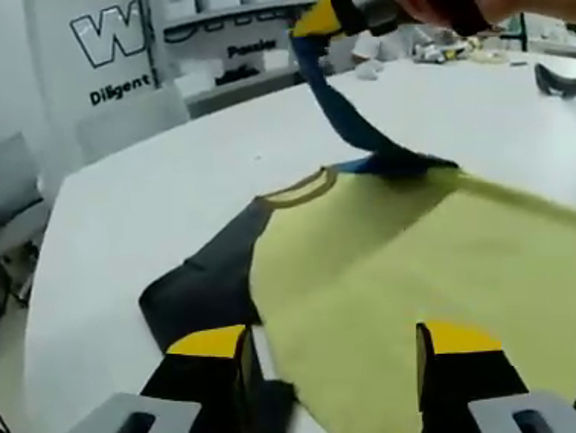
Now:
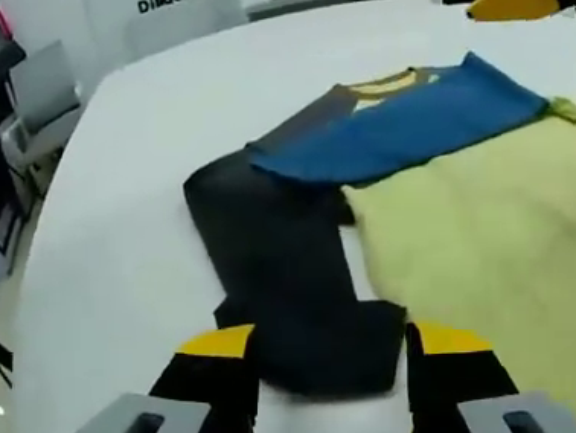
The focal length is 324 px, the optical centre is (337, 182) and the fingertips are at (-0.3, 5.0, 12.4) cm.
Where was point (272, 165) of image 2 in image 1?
[206, 281]
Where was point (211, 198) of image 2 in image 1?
[164, 313]
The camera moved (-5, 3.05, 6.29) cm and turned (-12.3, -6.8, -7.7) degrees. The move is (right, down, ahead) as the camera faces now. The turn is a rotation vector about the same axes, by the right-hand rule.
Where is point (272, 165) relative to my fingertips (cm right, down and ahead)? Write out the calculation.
In image 1: (206, 281)
Lens distortion: too large to triangulate
Depth ≈ 25.9 cm
Right of the camera ≈ -5.4 cm
Down from the camera ≈ -1.4 cm
Offset = (right, down, depth) − fingertips = (-5.4, -1.4, 25.9) − (-0.3, 5.0, 12.4) = (-5.1, -6.4, 13.5) cm
Between the fingers? no
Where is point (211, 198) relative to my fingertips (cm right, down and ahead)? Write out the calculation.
In image 1: (164, 313)
Lens distortion: too large to triangulate
Depth ≈ 22.4 cm
Right of the camera ≈ -9.3 cm
Down from the camera ≈ 1.2 cm
Offset = (right, down, depth) − fingertips = (-9.3, 1.2, 22.4) − (-0.3, 5.0, 12.4) = (-9.0, -3.8, 10.0) cm
Between the fingers? no
